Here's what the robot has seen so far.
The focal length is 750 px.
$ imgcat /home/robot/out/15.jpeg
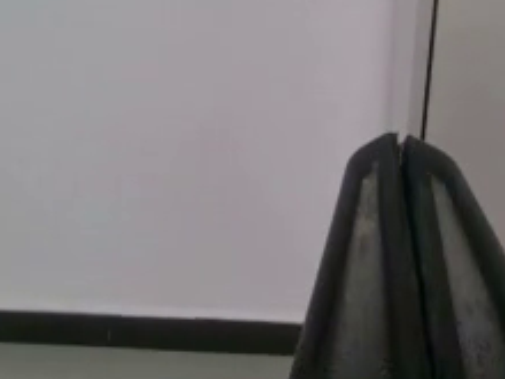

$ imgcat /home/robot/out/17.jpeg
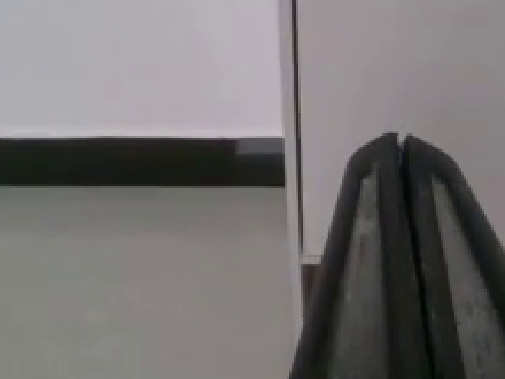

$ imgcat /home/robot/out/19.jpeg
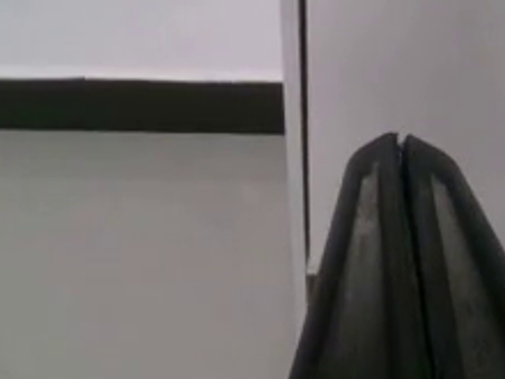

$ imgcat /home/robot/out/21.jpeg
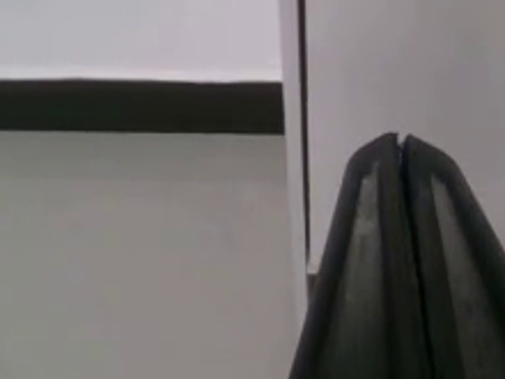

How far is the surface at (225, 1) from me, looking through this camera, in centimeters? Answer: ~62 centimeters
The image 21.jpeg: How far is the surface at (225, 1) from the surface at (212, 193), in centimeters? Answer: ~17 centimeters
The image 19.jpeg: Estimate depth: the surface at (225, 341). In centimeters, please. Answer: ~59 centimeters
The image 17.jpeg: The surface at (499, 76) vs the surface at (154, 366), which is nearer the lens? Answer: The surface at (499, 76)
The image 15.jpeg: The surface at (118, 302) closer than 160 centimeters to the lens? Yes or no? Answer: Yes
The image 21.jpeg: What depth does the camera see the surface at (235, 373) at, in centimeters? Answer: ~58 centimeters
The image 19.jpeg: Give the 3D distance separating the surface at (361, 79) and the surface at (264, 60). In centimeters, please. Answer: ~31 centimeters
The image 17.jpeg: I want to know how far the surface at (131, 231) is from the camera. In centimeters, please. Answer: ~79 centimeters
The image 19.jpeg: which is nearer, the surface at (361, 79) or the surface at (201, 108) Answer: The surface at (361, 79)
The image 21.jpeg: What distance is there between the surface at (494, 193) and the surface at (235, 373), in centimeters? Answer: ~26 centimeters
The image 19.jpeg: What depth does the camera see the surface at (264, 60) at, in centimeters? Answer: ~66 centimeters
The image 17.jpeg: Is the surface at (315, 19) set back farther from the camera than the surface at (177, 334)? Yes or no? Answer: No
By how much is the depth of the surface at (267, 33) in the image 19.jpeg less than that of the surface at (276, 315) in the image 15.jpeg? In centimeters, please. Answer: 29 centimeters
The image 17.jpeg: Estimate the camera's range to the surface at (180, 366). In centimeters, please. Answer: ~67 centimeters
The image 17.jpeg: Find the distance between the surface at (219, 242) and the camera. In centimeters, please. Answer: ~77 centimeters
